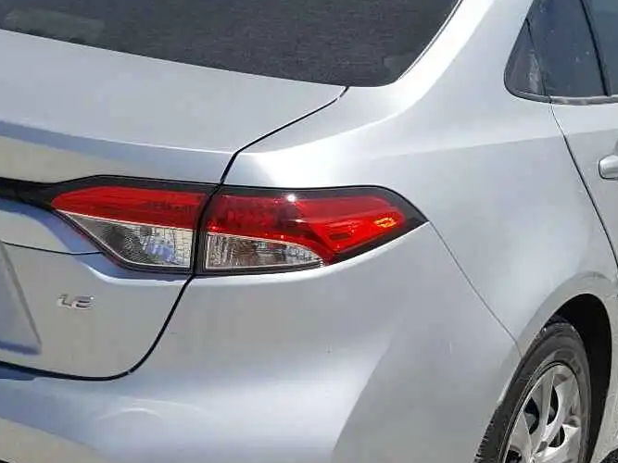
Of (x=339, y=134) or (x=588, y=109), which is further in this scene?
(x=588, y=109)

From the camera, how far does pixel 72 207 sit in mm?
2645

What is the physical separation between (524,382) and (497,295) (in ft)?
0.89

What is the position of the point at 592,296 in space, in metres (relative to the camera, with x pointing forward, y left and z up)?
(3.42, -0.65, -0.15)

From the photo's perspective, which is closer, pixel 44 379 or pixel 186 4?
pixel 44 379

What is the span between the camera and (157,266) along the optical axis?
2641 mm

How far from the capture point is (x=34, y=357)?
2.71m

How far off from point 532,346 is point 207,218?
0.92m

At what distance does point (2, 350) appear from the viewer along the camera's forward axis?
273 centimetres

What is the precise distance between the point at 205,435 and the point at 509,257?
79 cm

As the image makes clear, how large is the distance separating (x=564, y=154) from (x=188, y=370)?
3.70 ft

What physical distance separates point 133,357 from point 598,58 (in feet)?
5.20

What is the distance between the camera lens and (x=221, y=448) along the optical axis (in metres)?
2.64

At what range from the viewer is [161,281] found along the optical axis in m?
2.64

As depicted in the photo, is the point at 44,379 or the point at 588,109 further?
the point at 588,109

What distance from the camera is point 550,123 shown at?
11.0 ft

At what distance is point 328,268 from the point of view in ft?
8.84

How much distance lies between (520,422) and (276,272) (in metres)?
0.91

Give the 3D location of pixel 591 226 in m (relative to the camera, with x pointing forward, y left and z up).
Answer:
(3.39, -0.64, 0.01)

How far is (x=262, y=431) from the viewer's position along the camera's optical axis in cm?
266

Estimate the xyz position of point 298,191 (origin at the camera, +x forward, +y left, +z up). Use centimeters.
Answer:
(266, 2, 7)
